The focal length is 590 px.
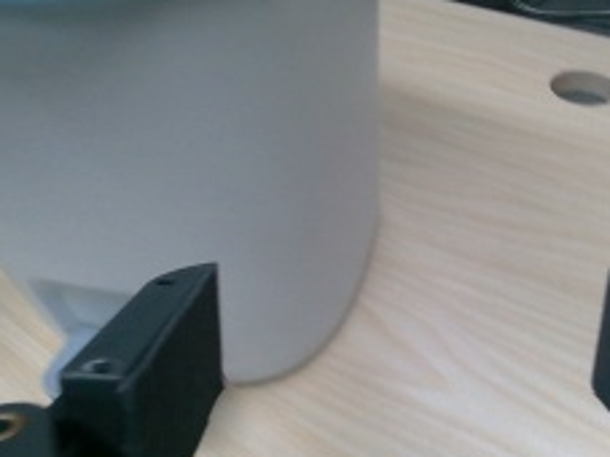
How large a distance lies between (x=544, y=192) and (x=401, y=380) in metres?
0.154

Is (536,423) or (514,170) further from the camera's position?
(514,170)

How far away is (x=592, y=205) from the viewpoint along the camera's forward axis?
32.8 centimetres

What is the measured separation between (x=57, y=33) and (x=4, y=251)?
10.8 cm

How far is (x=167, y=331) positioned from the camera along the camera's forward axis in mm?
78

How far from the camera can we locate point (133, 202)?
18.6 cm

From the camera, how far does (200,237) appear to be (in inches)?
7.87

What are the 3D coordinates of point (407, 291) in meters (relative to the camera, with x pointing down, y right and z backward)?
(0.033, 0.054, -0.301)

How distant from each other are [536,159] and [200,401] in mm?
324

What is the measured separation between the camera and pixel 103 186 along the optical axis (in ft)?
0.592

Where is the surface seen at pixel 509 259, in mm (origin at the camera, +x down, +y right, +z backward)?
(17, 111, -308)

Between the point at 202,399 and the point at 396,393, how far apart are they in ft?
0.614

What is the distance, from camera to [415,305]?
0.294m

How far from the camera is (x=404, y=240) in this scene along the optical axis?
326mm

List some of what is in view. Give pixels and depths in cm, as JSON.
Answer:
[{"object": "bin wall", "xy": [133, 138], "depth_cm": 16.7}]

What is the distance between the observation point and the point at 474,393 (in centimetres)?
25.6

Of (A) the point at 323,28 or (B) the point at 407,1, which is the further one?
(B) the point at 407,1

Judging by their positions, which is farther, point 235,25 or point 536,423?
point 536,423
